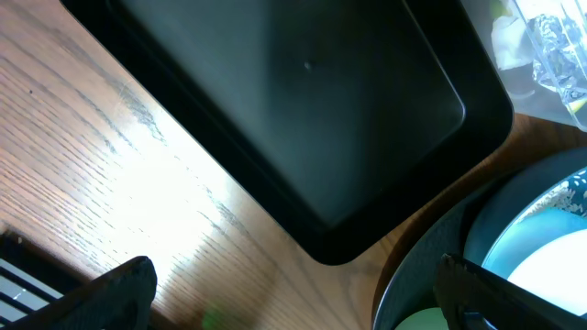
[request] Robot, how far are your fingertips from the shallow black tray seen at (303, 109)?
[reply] ~165 mm
